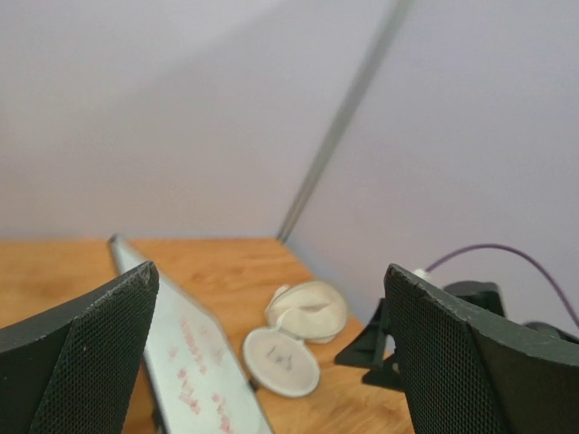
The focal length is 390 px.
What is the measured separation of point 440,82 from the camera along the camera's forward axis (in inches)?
36.48

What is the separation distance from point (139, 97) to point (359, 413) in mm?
698

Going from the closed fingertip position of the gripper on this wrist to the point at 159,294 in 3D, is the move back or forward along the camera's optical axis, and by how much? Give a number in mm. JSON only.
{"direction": "forward", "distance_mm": 326}

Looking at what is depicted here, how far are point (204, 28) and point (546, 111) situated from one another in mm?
675

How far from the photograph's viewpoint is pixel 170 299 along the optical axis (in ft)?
1.659

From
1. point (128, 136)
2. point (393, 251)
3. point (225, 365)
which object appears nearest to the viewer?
point (225, 365)

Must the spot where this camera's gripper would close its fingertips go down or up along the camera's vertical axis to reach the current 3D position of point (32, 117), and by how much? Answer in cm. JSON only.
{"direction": "up", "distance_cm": 18.3}

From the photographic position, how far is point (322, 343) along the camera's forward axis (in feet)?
2.699

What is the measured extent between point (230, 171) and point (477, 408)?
0.892 metres

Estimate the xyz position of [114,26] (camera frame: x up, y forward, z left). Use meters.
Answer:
(0.302, 0.607, 0.277)

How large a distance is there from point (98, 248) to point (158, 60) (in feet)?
1.226

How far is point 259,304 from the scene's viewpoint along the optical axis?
2.737ft

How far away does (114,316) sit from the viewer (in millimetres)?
104

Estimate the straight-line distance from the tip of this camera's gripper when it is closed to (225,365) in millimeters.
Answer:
442

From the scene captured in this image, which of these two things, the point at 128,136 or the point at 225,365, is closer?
the point at 225,365

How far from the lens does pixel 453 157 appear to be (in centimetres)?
90.8

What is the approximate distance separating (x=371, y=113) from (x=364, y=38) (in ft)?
0.616

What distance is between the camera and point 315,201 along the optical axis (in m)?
1.183

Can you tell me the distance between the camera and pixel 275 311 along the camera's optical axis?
798 mm

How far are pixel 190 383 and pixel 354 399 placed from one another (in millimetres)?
436

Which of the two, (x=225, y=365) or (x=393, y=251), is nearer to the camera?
(x=225, y=365)

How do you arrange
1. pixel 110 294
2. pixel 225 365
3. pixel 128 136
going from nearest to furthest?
pixel 110 294 → pixel 225 365 → pixel 128 136

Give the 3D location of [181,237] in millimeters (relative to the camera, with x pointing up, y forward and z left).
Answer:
(-51, 950, 267)

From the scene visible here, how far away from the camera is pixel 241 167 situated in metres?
0.959

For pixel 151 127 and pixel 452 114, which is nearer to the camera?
pixel 151 127

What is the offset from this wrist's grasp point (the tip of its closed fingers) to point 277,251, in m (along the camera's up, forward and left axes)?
(-0.074, 0.914, 0.026)

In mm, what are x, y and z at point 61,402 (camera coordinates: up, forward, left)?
(-38, 78, 47)
